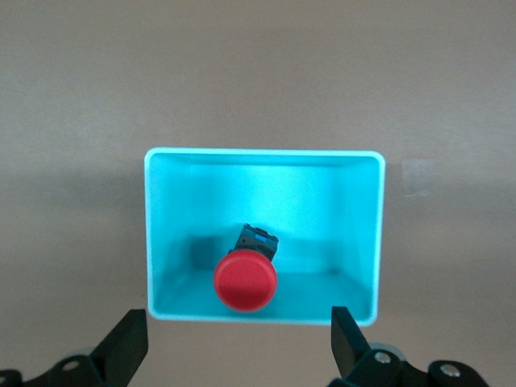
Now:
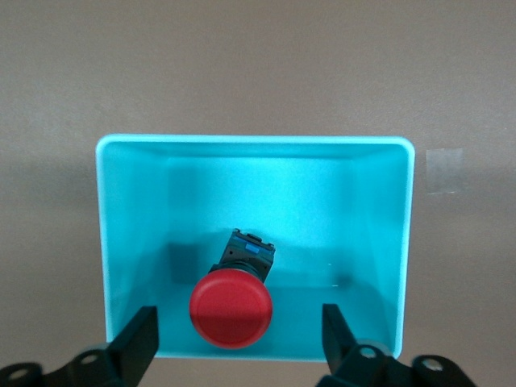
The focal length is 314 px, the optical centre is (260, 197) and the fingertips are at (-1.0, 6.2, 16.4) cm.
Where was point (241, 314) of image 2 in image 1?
[253, 285]
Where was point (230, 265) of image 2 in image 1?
[244, 248]
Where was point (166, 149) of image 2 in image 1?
[192, 158]
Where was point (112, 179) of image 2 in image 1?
[155, 181]
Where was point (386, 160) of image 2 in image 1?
[365, 168]
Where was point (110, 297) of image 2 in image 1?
[152, 274]
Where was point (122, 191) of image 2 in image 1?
[161, 191]
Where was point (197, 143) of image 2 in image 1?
[219, 154]
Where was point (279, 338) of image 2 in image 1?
[281, 306]
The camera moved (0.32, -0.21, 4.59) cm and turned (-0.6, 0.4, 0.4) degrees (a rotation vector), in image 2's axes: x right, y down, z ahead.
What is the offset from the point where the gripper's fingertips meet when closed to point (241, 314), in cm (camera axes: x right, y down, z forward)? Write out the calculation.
In image 1: (253, 285)
Lens distortion: small
With the camera's turn undone = (253, 285) rotated by (0.6, -0.4, -0.4) degrees = (251, 282)
Disparity in y = 282 - 314 = -32 px
Pixels from centre = 282 - 197 = 85 px
Depth = (focal length * move down - pixels from centre * move ahead) / disparity = (314 * (-0.21) - 85 * 4.59) / (-32) = (-65.94 - 390.15) / (-32) = -456.09 / (-32) = 14.3 cm
Right of the camera = (x - centre x) * depth / focal length = (241 - 260) * 14.3 / 314 = -0.9 cm
Down from the camera = (y - centre y) * depth / focal length = (314 - 197) * 14.3 / 314 = 5.3 cm
Offset = (right, down, depth) - fingertips = (-0.9, 5.3, 14.3) - (-1.0, 6.2, 16.4) = (0.1, -0.9, -2.1) cm
Between the fingers? maybe
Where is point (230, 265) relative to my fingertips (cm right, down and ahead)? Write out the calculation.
In image 1: (244, 248)
Lens distortion: small
With the camera's turn undone = (244, 248) rotated by (0.6, -0.4, -0.4) degrees = (242, 245)
Disparity in y = 245 - 265 = -20 px
Pixels from centre = 245 - 197 = 48 px
Depth = (focal length * move down - pixels from centre * move ahead) / disparity = (314 * (-0.21) - 48 * 4.59) / (-20) = (-65.94 - 220.32) / (-20) = -286.26 / (-20) = 14.3 cm
Right of the camera = (x - centre x) * depth / focal length = (230 - 260) * 14.3 / 314 = -1.4 cm
Down from the camera = (y - centre y) * depth / focal length = (265 - 197) * 14.3 / 314 = 3.1 cm
Offset = (right, down, depth) - fingertips = (-1.4, 3.1, 14.3) - (-1.0, 6.2, 16.4) = (-0.4, -3.1, -2.1) cm
Between the fingers? no
